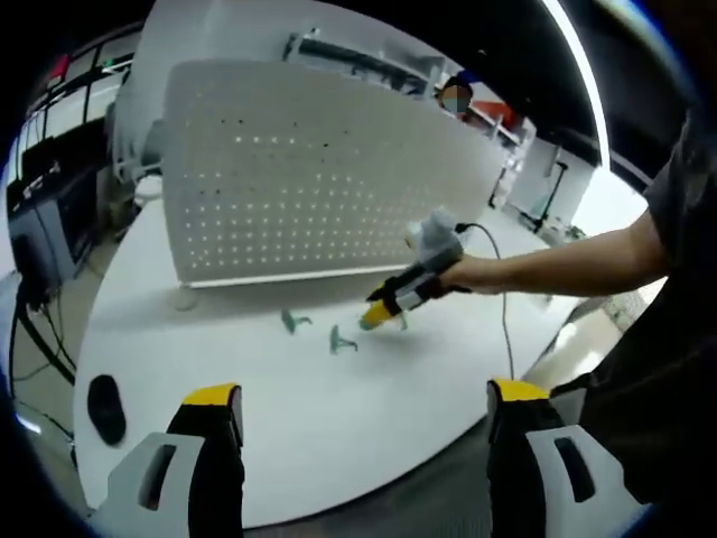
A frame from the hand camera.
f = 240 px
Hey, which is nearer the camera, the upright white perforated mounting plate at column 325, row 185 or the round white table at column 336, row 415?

round white table

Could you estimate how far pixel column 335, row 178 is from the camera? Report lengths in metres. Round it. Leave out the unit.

0.36

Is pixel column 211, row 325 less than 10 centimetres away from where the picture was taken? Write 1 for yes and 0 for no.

0

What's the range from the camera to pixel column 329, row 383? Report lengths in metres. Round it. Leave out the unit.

0.30

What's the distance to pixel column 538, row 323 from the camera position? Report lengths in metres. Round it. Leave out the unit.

0.56

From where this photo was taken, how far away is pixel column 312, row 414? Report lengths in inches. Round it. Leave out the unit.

10

